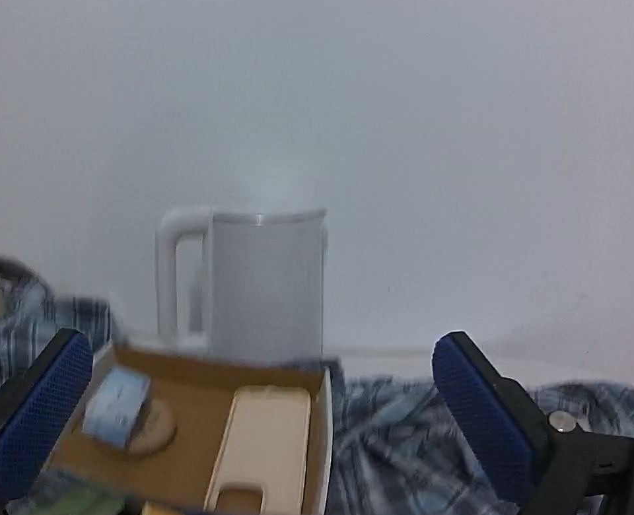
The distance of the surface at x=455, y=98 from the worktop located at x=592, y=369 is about 51.1 cm.
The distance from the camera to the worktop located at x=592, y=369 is 57.2 cm.
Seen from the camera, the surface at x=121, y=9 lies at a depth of 45.5 cm.
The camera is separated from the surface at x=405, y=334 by 56.7 cm.
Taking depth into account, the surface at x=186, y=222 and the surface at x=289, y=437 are 24.1 cm apart.
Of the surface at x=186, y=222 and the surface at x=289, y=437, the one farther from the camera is the surface at x=186, y=222.
